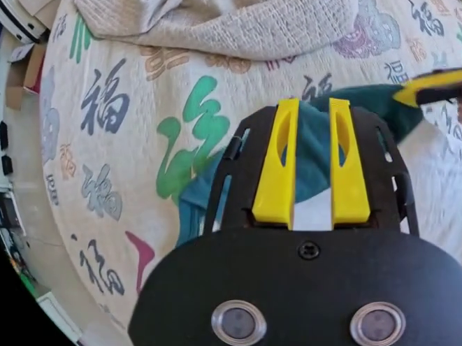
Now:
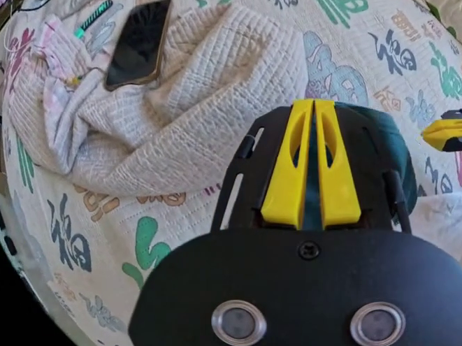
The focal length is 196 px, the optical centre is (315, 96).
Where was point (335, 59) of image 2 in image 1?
[378, 7]
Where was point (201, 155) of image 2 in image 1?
[279, 28]
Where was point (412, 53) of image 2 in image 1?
[441, 23]
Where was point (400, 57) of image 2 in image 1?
[431, 23]
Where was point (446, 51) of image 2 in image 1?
out of view
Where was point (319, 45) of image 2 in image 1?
out of view
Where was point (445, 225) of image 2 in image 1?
[454, 169]
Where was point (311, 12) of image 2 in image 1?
out of view
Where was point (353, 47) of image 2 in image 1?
[393, 3]
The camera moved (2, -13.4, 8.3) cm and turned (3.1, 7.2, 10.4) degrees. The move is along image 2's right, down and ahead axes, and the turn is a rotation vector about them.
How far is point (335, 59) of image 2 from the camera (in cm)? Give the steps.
Same point in image 1: (378, 7)
Lens distortion: too large to triangulate
Depth by eye ≈ 35.7 cm
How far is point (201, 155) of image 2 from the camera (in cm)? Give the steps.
Same point in image 1: (279, 28)
Lens distortion: too large to triangulate
Depth by eye ≈ 18.6 cm
